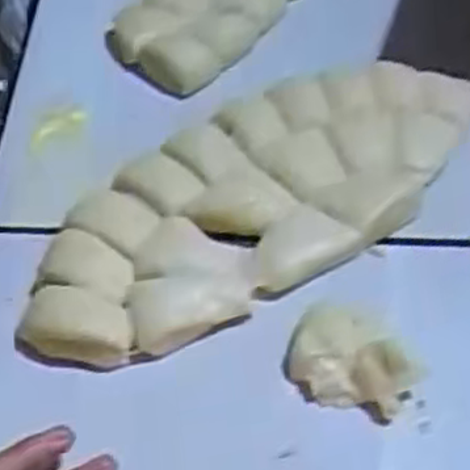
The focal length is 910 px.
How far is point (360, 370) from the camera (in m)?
0.405
